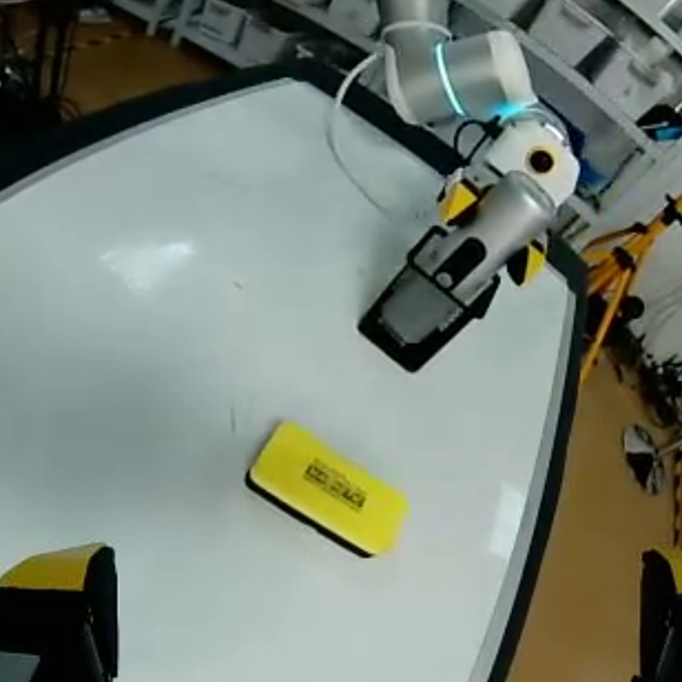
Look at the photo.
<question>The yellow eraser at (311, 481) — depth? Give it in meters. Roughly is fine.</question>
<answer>0.30 meters</answer>
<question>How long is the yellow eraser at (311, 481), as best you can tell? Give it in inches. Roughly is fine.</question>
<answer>4 inches</answer>
